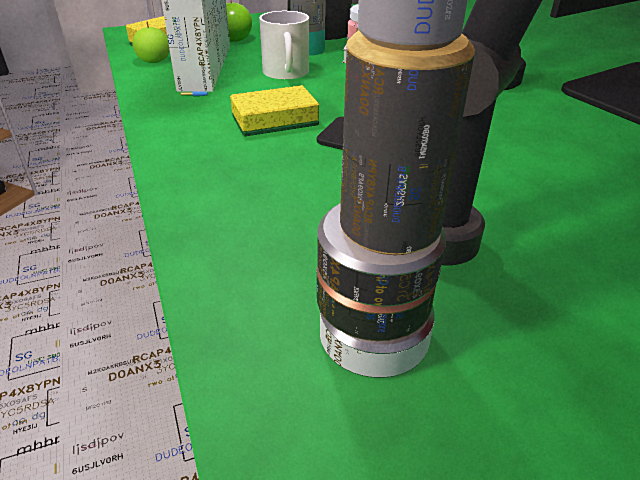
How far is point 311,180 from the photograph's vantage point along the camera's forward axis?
591 millimetres

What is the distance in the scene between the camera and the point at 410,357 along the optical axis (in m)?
0.367

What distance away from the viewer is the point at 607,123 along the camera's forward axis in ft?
2.343

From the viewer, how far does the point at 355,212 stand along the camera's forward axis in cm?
31.1

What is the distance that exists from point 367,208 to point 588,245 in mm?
305

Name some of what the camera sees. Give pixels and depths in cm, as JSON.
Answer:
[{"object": "sponge", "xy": [274, 110], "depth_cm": 66.7}]

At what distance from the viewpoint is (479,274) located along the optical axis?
466mm

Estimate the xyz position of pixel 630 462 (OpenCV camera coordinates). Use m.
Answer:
(0.195, 0.140, 0.327)

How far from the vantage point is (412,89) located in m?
0.252

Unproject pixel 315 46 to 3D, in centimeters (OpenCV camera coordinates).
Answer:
(-0.8, -34.0, 91.5)

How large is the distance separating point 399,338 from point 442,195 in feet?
0.354

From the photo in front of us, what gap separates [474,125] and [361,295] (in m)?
0.171

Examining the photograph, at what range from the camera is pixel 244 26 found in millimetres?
947

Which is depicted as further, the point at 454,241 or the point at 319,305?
the point at 454,241

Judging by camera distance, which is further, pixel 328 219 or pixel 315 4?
pixel 315 4

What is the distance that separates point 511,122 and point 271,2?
2.686 m

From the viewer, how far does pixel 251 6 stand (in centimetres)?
301.6

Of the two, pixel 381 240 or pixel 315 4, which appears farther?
pixel 315 4
